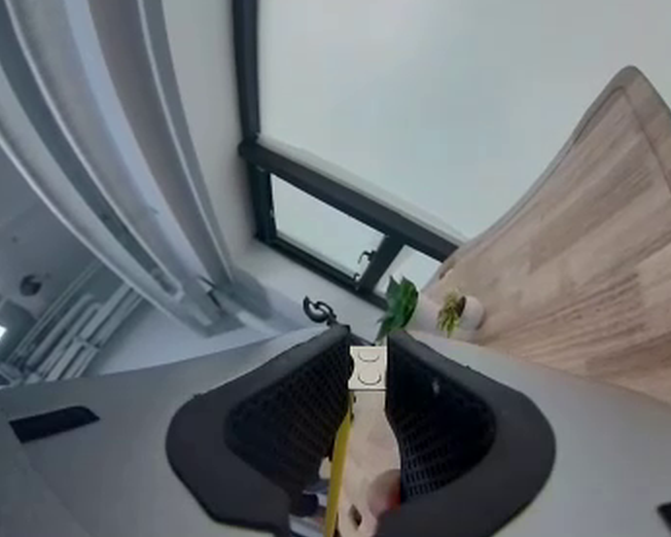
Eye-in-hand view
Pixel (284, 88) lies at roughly 41.2 inches from the camera.
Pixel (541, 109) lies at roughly 25.6 inches from the camera.
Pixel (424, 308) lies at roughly 24.6 inches from the camera.
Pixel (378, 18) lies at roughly 25.6 inches from the camera.
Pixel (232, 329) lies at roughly 116.9 inches from the camera.
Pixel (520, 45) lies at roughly 20.9 inches from the camera.
